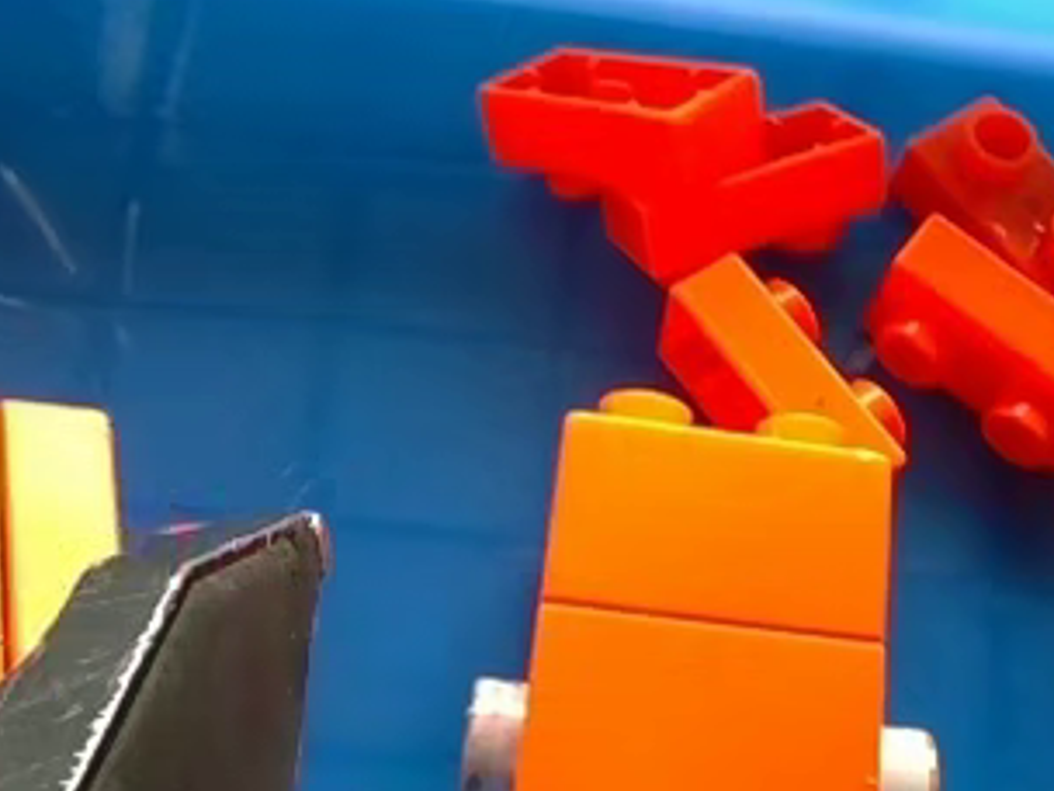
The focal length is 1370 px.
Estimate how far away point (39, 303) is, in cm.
15.8
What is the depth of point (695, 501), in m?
0.133
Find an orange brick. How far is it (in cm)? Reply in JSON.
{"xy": [681, 518], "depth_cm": 13.3}
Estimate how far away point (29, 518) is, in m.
0.117
